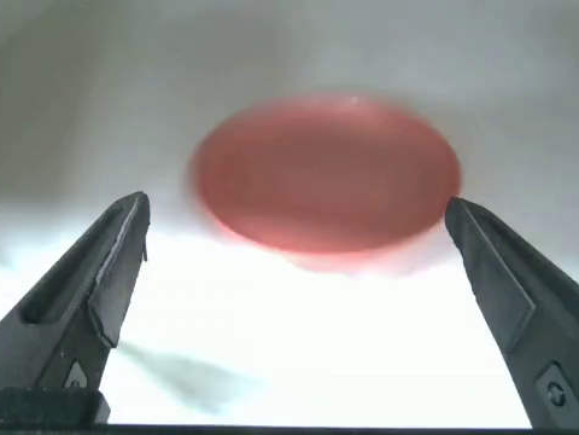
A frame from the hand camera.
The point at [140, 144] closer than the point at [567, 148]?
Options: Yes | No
No
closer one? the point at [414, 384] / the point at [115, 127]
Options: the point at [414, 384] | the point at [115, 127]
the point at [414, 384]
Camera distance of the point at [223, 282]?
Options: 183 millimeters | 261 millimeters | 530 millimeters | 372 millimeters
261 millimeters
